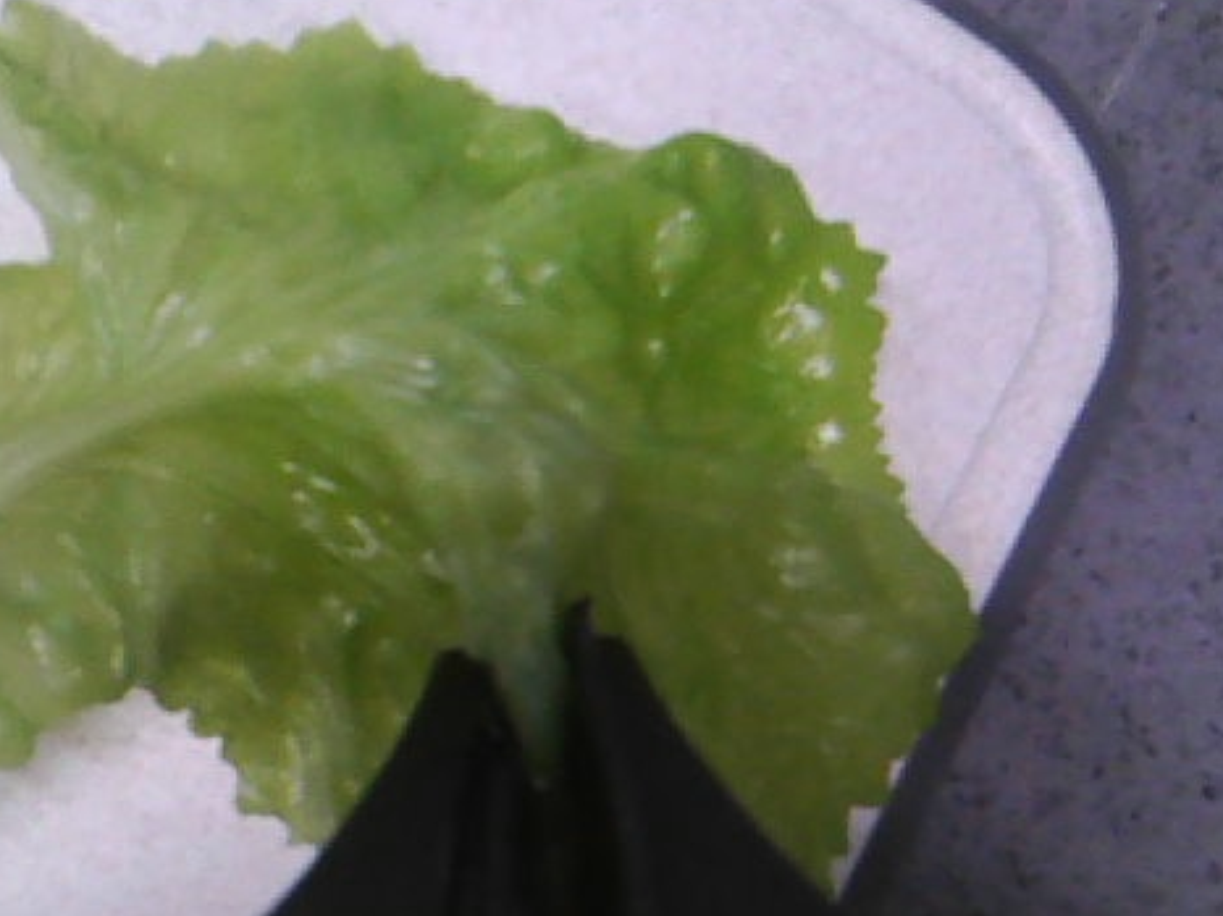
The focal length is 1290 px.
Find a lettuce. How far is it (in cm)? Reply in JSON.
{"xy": [379, 368], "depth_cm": 13.3}
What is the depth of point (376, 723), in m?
0.135
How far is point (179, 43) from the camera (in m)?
0.175
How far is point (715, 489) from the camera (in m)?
0.143
